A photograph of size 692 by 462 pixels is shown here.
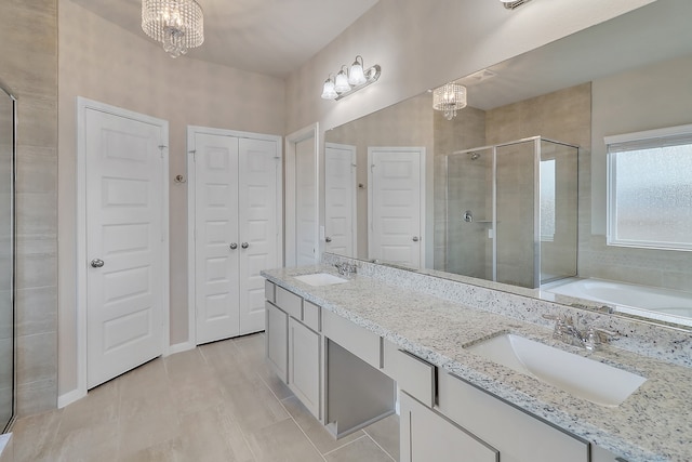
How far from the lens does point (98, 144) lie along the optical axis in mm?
2436

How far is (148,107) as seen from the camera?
2.84 m

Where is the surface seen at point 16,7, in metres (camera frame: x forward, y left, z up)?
(2.05, 2.02, 1.37)

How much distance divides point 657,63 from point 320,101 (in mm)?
2305

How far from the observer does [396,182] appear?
2.18 m

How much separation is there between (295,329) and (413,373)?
3.48 feet

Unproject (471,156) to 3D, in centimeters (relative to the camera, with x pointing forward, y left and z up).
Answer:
(168, -63, 37)

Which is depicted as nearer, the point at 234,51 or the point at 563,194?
the point at 563,194

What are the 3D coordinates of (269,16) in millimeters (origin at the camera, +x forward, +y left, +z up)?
(2449, 558, 1566)

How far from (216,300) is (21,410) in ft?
4.86

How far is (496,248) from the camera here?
160 centimetres

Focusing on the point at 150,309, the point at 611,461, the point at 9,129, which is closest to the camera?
the point at 611,461

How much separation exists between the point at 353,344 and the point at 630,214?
1.21m

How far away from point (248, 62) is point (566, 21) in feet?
8.85

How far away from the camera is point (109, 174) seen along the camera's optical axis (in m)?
2.51

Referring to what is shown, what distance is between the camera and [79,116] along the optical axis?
7.58 feet

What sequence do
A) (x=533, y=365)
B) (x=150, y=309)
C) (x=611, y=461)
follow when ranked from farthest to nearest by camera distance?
(x=150, y=309), (x=533, y=365), (x=611, y=461)

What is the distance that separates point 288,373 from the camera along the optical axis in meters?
2.20

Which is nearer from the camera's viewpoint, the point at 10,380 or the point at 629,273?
the point at 629,273

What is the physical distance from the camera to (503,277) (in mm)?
1552

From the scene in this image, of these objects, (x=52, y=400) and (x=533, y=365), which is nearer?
(x=533, y=365)

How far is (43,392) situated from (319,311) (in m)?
1.95

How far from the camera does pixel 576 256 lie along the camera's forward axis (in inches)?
52.1
